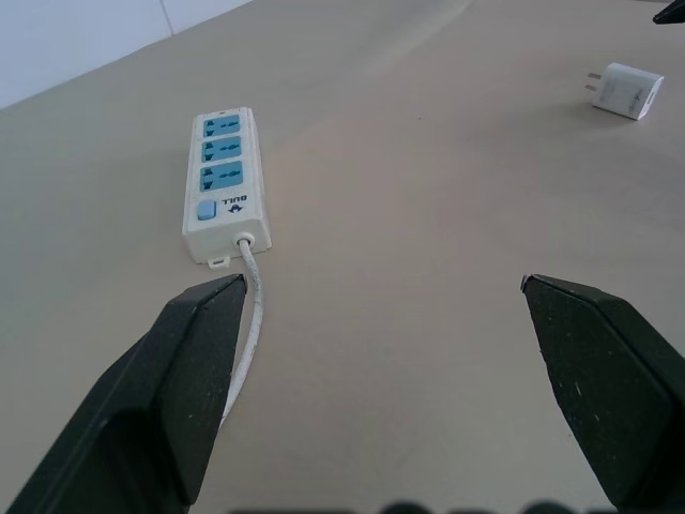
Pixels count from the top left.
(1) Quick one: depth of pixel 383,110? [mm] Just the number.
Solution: 445
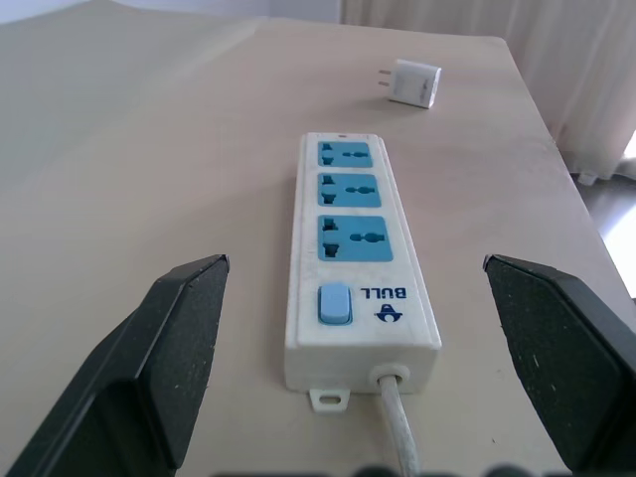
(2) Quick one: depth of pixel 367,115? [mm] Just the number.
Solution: 377
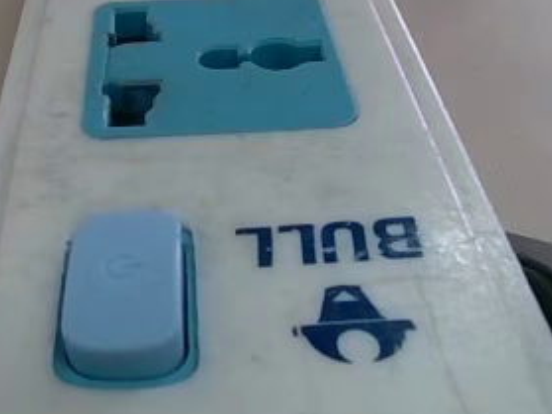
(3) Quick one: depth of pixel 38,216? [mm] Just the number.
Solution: 78
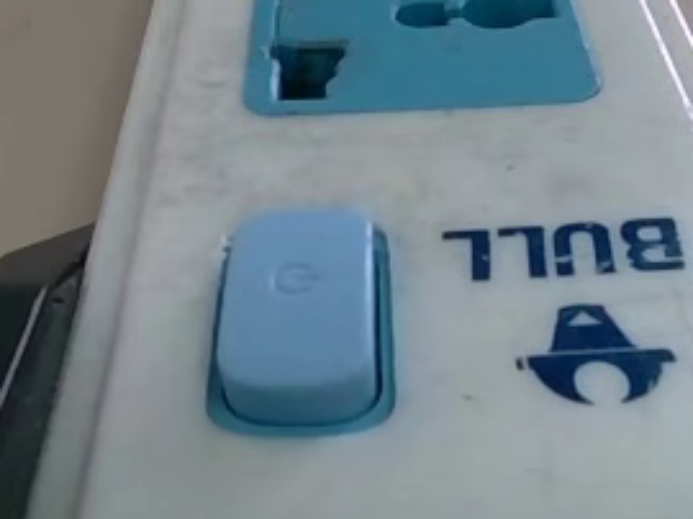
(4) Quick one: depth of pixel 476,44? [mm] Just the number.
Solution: 99
